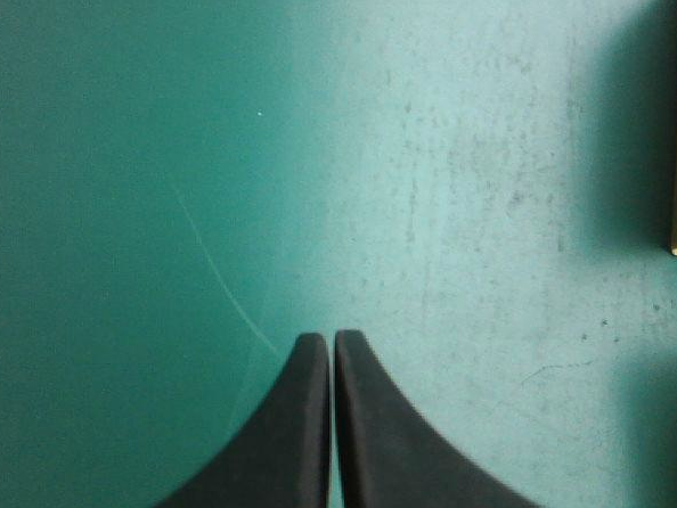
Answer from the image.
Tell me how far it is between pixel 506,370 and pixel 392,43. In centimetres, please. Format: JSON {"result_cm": 18.4}
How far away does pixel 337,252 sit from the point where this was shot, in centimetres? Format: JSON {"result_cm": 28.9}
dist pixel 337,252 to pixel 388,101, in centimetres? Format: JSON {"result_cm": 8.8}
